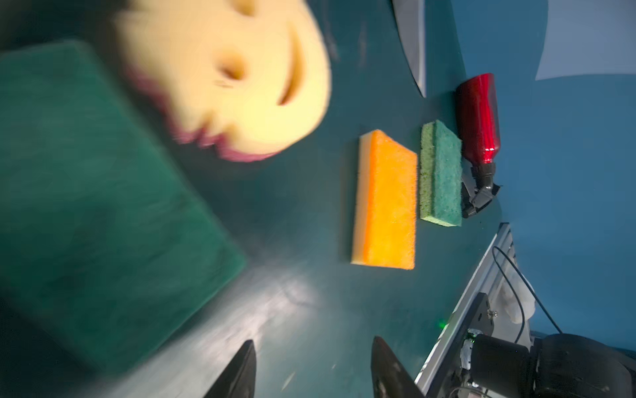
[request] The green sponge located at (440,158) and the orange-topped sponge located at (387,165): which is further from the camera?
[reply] the green sponge
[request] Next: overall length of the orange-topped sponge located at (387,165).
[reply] 112 mm
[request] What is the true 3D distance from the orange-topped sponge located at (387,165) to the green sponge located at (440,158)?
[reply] 114 mm
